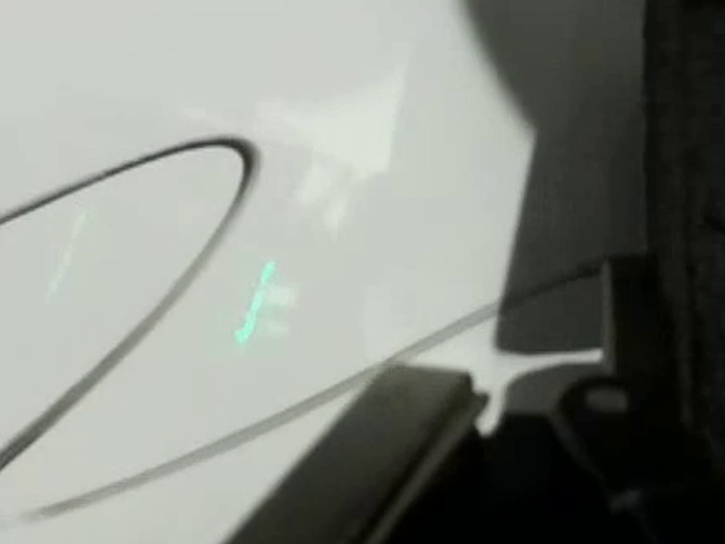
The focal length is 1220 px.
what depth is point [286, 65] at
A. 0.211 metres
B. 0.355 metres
A
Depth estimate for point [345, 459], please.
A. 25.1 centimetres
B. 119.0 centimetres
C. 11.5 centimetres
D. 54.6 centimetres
C
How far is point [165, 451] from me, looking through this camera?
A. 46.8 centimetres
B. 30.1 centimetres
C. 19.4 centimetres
C
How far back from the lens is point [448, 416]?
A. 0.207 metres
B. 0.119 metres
B
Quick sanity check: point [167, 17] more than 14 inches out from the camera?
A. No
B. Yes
A
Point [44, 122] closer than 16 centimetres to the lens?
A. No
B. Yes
A
